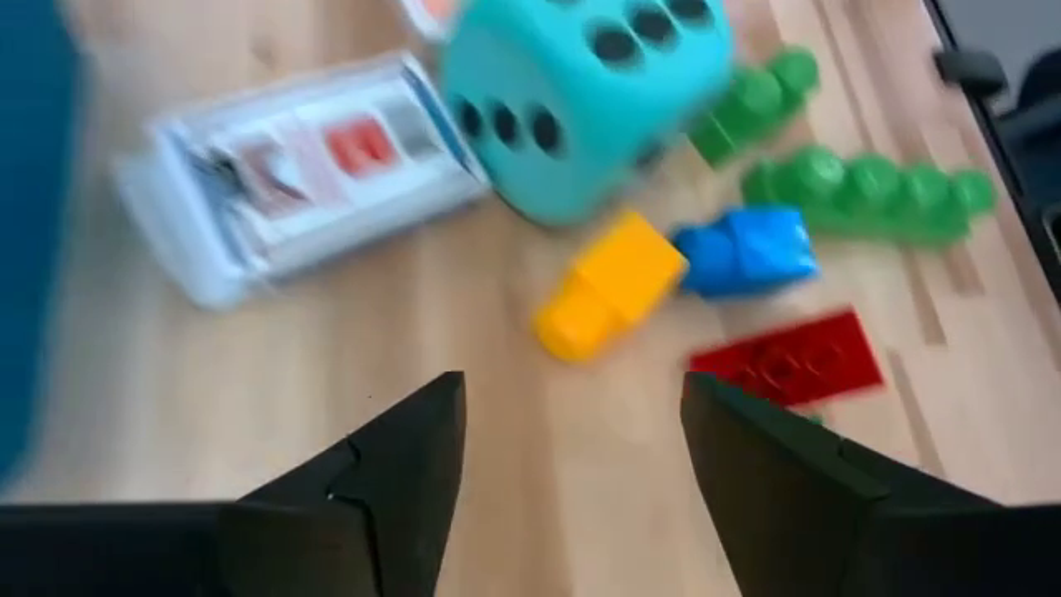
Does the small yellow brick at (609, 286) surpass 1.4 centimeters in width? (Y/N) Y
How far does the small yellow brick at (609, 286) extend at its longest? 6.1 centimeters
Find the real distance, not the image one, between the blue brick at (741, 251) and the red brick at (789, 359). 4.6 centimeters
